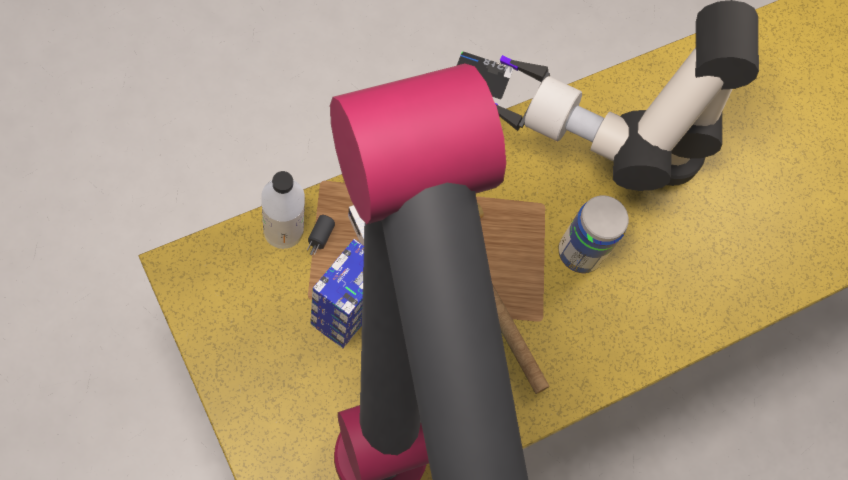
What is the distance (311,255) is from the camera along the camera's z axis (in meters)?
1.657

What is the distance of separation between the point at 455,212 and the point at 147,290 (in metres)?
1.588

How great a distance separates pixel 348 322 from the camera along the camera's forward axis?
1501 millimetres

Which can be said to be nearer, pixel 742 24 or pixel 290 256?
pixel 742 24

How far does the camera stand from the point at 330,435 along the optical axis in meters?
1.570

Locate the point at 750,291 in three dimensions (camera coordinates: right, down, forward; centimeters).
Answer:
(53.5, 8.4, 173.8)

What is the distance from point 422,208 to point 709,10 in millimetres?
832

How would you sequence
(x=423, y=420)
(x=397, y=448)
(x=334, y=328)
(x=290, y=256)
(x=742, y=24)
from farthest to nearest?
(x=290, y=256) → (x=334, y=328) → (x=742, y=24) → (x=397, y=448) → (x=423, y=420)

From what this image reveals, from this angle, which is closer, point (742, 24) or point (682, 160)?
point (742, 24)

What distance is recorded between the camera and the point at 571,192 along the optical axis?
1.766 metres

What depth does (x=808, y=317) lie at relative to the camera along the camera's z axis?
2.437 m

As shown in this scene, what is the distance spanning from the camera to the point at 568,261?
1.692 metres

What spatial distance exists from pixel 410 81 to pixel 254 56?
176.6 cm

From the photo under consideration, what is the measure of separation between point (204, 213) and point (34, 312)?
16.26 inches

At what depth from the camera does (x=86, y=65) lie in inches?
96.80

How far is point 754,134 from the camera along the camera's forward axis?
6.070 ft

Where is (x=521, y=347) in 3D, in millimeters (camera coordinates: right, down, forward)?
(150, 165, 1628)
